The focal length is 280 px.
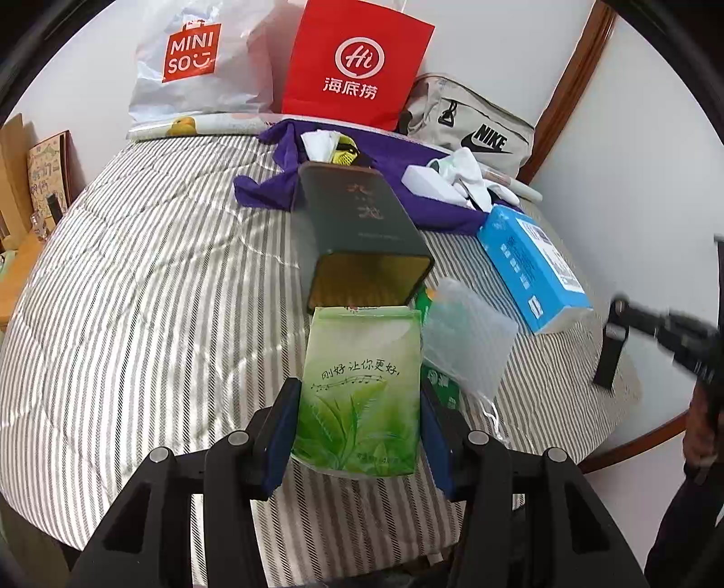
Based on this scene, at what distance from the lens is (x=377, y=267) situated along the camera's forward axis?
169 millimetres

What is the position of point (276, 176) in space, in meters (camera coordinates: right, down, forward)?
(-0.073, -0.124, 0.222)

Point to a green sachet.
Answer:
(441, 384)

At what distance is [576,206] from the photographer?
55.2cm

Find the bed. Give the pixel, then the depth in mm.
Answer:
(135, 289), 162 mm

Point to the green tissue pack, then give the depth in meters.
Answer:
[357, 389], 0.104 meters

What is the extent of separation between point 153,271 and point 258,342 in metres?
0.111

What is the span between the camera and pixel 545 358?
250 mm

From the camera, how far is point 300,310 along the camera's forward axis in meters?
0.197

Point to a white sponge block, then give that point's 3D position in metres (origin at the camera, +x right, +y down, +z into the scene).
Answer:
(423, 181), at (0.084, -0.170, 0.319)

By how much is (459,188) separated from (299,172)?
280 millimetres

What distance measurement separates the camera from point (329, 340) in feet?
0.385

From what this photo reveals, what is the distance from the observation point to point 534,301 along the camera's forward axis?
25.1cm

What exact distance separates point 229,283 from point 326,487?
6.09 inches

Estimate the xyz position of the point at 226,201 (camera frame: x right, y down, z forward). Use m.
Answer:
(-0.133, -0.116, 0.245)

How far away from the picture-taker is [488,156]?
483 mm

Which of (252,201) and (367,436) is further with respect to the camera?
(252,201)

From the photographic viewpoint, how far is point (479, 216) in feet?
1.005

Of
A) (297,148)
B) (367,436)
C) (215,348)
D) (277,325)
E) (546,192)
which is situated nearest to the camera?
(367,436)

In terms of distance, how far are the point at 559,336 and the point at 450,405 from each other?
0.685 ft

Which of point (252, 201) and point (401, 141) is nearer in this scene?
point (252, 201)
